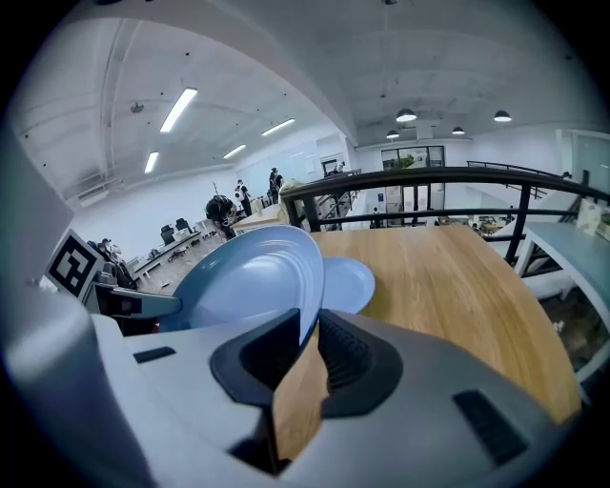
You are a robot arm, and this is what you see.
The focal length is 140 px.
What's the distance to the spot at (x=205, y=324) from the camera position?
That's 15 cm.
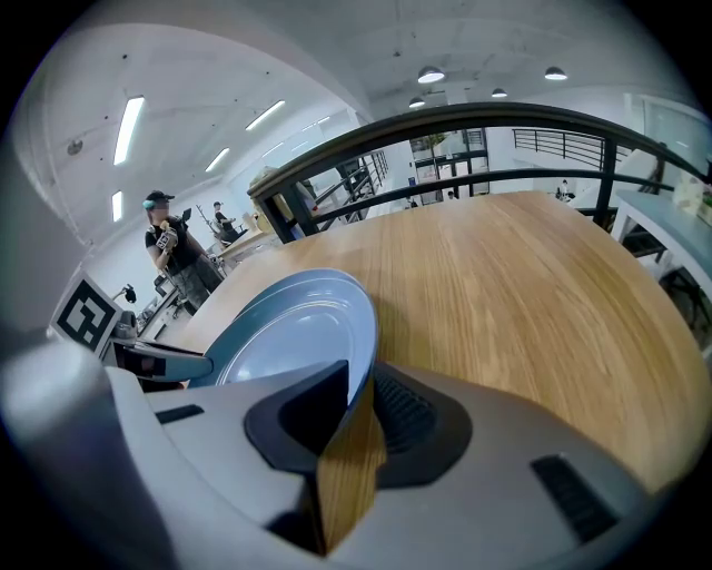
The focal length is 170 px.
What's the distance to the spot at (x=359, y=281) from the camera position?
That's 28 cm.
